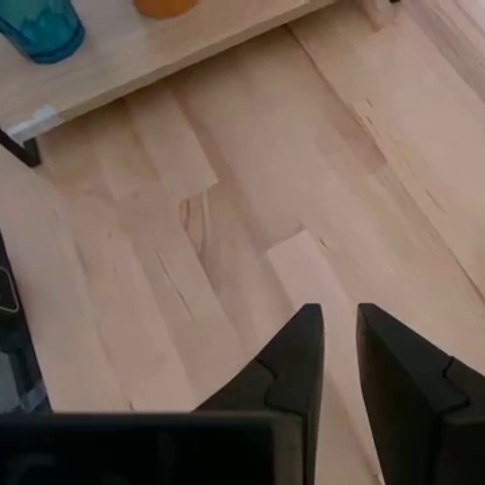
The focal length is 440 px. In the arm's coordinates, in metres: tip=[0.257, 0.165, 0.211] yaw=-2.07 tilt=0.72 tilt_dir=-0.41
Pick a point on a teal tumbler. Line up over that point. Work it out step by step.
Teal tumbler: at (39, 24)
Where the gripper would land: (342, 378)
Error right in the picture ≈ -0.246 m
Error up in the picture ≈ 0.283 m
Picture right, in the arm's axes = (cos(yaw), sin(yaw)) = (cos(-2.07), sin(-2.07)) = (-0.479, -0.878)
Picture up, in the arm's axes = (-sin(yaw), cos(yaw)) = (0.878, -0.479)
Move = error right * picture right + error up * picture up = -0.246 * (-0.479, -0.878) + 0.283 * (0.878, -0.479) = (0.366, 0.080) m
Goal = tip + move = (0.257, 0.165) + (0.366, 0.080) = (0.623, 0.245) m
Distance to move = sqrt(0.366^2 + 0.080^2) = 0.375 m
Lined up before the move (within 0.02 m)? 0.375 >= 0.02, so no
